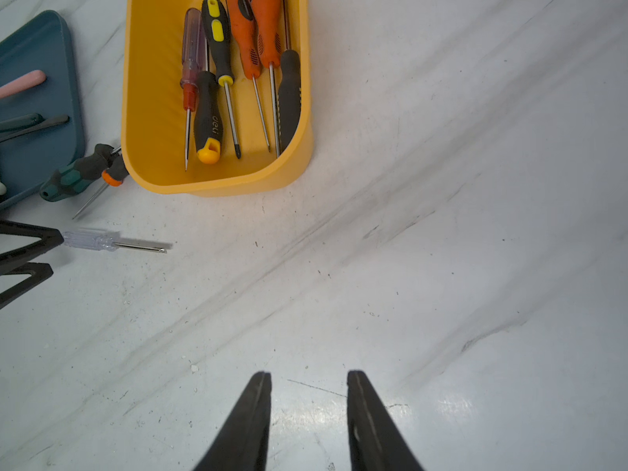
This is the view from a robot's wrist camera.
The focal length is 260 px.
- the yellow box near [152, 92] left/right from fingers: 15.0cm left
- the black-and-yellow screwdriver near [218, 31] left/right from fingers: 9.1cm left
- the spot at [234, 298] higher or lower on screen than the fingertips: higher
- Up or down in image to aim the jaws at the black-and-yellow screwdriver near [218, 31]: up
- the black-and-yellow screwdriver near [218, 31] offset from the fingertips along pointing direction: 25.2cm
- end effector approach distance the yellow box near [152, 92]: 21.7cm
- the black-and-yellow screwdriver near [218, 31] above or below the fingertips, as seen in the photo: above
